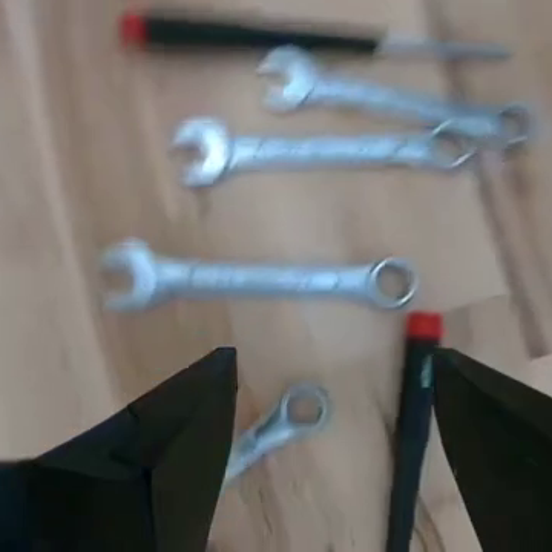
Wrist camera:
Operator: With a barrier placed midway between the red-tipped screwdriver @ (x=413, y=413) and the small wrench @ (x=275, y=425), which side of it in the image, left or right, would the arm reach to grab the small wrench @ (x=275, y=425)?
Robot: Left
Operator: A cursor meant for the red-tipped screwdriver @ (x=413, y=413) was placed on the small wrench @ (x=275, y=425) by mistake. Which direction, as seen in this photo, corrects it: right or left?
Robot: Right
